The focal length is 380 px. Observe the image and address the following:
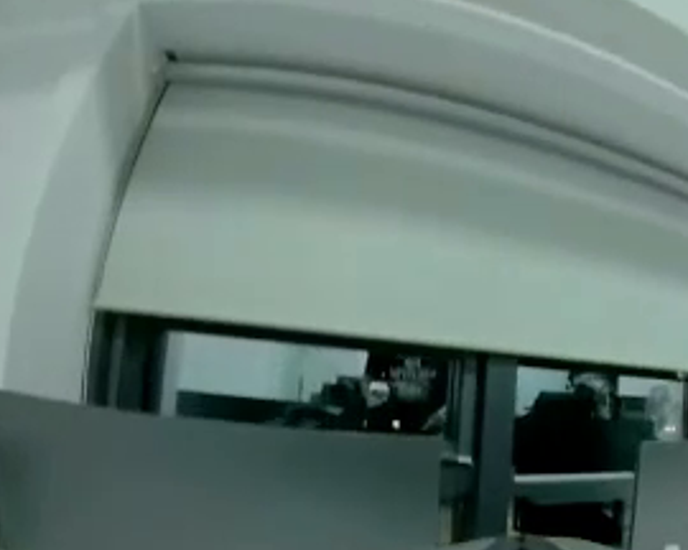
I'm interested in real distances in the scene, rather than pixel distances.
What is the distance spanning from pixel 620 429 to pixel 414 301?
64.0 centimetres

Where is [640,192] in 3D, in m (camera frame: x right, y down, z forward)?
(0.789, -0.279, 0.867)

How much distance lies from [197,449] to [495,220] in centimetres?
73.9

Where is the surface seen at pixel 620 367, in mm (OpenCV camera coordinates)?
(685, 222, 780)

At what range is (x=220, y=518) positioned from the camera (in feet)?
1.520

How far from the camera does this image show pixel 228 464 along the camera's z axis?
1.574 feet

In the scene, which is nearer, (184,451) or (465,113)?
(184,451)

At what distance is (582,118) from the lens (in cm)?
83.8

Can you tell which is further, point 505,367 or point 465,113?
point 465,113

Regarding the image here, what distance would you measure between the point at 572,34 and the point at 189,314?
3.575 feet

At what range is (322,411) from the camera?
0.894m

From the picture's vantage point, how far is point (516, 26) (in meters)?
0.773

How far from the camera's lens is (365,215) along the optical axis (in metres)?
0.880

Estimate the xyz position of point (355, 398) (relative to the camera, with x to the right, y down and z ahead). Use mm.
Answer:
(16, 282, 892)

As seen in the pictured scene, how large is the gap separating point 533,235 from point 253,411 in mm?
780

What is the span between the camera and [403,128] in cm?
94.0

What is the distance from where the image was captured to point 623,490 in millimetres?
705

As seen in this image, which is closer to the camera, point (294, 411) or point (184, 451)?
point (184, 451)

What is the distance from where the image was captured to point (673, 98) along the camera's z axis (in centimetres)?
71.8

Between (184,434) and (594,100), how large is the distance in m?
1.037

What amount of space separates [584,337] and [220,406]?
881 millimetres
